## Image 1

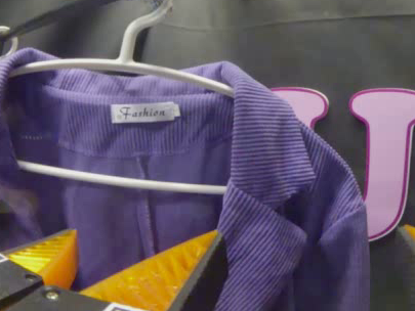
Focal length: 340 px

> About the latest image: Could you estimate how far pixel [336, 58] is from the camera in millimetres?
474mm.
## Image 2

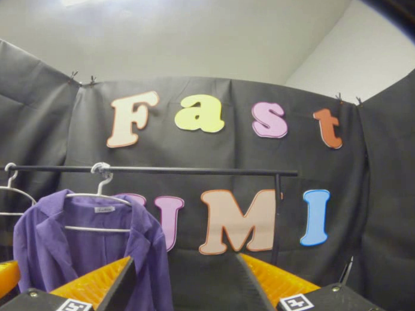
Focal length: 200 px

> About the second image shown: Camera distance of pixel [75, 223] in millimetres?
361mm.
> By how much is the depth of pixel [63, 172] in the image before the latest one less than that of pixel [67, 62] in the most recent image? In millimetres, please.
700mm.
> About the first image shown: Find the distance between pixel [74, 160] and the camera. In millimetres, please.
257mm.
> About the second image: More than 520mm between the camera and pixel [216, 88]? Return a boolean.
True
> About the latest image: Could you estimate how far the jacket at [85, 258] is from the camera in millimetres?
344mm.
